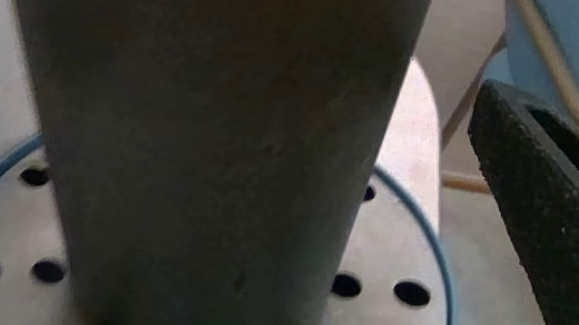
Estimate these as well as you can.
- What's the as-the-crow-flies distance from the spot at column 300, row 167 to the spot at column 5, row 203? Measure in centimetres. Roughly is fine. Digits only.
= 10
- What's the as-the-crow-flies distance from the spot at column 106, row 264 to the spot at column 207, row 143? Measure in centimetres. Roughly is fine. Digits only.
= 4
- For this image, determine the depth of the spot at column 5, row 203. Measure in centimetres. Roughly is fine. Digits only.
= 19
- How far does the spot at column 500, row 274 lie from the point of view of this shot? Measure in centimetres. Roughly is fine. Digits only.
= 123
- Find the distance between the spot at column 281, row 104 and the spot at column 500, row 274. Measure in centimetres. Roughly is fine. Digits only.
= 118
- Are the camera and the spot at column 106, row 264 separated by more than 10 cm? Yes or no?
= yes
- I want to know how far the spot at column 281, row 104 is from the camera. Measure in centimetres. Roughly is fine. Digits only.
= 11
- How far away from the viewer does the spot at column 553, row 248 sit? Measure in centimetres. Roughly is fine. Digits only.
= 11
